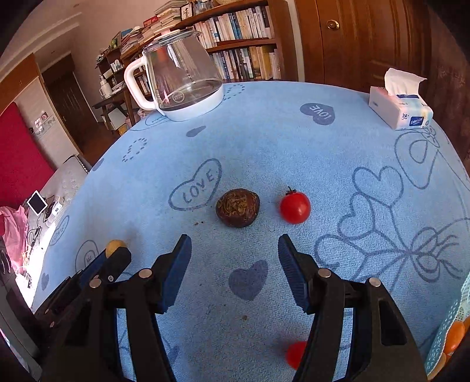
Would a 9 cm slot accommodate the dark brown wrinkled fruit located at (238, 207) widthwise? Yes
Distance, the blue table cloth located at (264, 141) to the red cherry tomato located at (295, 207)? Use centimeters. Close to 12.3 cm.
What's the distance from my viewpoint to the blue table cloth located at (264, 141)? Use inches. Maybe 9.4 in.
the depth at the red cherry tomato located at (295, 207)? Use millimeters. I'd estimate 150 mm.
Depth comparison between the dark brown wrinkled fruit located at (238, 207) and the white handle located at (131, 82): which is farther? My answer is the white handle.
